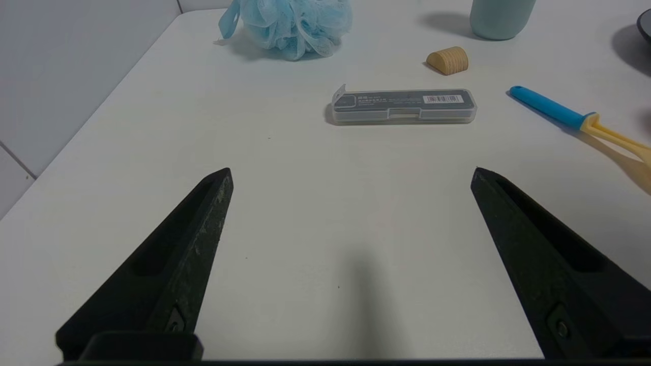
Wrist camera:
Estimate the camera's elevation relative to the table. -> 7.0 inches.
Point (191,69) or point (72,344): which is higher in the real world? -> Point (72,344).
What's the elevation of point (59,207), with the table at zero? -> 0.0 inches.
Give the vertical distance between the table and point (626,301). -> 4.3 inches.
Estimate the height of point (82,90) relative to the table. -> 1.0 inches.
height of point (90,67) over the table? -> 1.4 inches.
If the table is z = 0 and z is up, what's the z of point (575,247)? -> 4.1 inches.
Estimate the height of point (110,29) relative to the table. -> 1.9 inches.
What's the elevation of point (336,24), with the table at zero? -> 1.6 inches.
